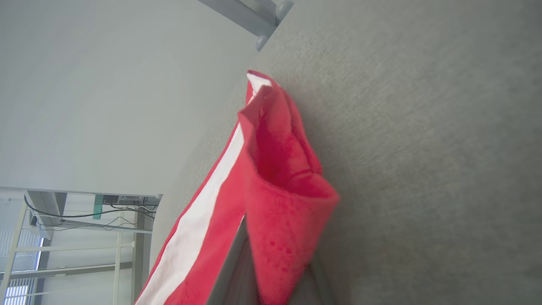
point (76, 26) camera range: 39.0 cm.
nearer of point (224, 35) and point (140, 178): Point (224, 35).
point (61, 178) distance from viewpoint: 79.9 cm.
